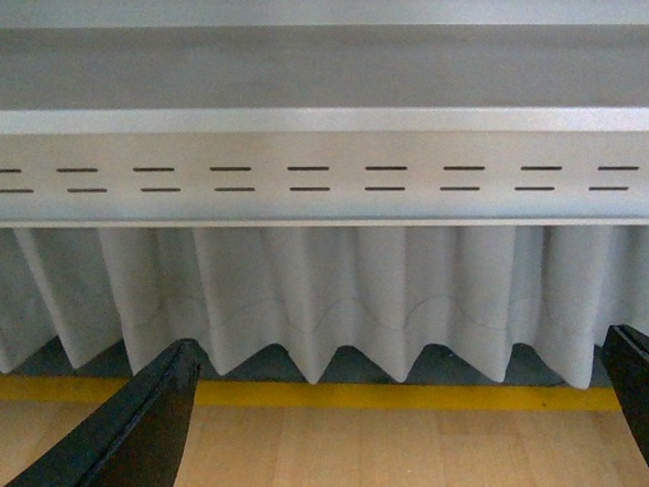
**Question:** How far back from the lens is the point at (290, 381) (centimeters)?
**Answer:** ~82.9 cm

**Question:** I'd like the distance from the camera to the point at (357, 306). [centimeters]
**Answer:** ~78.7 cm

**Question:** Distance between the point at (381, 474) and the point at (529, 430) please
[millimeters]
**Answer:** ~235 mm

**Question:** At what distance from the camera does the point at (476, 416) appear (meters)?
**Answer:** ~0.779 m

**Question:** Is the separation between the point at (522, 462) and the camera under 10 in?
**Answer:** No

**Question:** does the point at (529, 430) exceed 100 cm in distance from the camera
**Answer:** No

